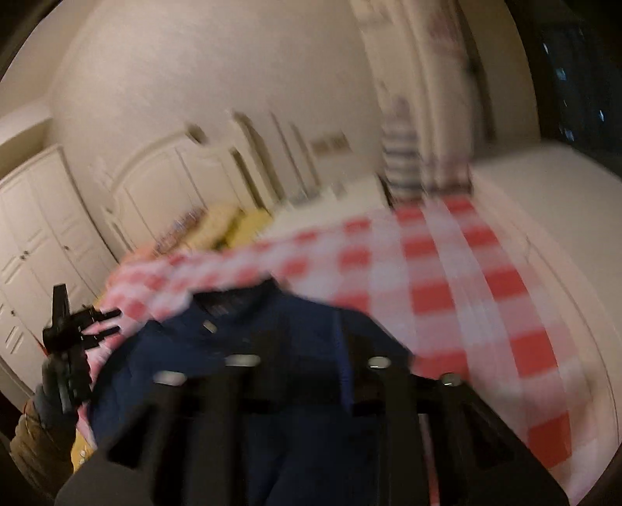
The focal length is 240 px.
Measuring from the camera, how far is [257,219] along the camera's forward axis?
3.848 feet

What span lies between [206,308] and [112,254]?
2.38 meters

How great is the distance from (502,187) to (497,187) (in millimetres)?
11

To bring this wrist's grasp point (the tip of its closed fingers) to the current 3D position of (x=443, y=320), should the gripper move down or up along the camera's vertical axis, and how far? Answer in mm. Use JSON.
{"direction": "down", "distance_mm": 44}

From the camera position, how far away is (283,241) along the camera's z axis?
1.871ft

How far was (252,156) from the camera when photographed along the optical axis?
1.10m

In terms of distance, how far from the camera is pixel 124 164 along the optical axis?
3.826ft

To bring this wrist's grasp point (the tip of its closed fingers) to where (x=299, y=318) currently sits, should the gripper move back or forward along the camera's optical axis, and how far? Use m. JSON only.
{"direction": "forward", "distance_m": 0.193}

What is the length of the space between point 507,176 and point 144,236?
6.916ft

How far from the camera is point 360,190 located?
1.01m

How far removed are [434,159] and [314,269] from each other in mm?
338

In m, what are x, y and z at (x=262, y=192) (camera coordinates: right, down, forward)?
(-0.264, -0.339, 1.215)

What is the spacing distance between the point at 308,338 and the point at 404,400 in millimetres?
238

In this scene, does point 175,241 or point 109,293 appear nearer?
point 109,293

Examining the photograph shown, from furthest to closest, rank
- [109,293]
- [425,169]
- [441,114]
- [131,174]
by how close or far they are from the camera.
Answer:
[131,174] → [109,293] → [425,169] → [441,114]

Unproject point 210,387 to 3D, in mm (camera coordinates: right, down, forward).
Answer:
(-32, 41, 63)

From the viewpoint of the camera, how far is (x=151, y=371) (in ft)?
0.93

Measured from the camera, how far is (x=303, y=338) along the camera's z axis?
11.40 inches

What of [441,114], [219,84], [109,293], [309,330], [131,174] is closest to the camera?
[309,330]

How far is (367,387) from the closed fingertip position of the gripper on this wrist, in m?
0.06

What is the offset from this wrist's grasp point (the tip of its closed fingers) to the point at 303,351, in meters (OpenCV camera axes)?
(-0.012, 0.076, 0.140)

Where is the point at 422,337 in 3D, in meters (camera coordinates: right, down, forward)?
(0.135, 0.098, 0.259)

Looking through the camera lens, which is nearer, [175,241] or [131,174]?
[175,241]

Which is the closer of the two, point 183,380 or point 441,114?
point 183,380

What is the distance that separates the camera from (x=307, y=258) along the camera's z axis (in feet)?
1.57

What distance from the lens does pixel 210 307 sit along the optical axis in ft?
1.27

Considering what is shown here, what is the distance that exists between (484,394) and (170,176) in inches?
63.64
